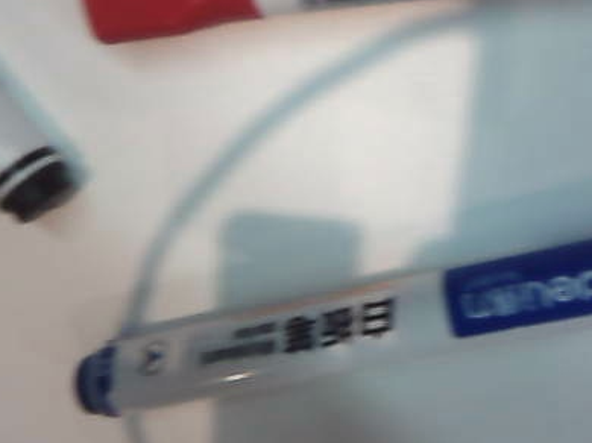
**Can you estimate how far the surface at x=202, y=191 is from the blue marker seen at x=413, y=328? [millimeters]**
~49 mm

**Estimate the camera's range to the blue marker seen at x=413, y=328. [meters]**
~0.122 m

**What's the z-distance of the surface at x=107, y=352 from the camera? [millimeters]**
~146 mm

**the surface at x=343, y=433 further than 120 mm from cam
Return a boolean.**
true

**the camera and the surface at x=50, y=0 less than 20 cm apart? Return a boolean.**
true

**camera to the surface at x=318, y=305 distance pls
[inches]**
~5.2 in

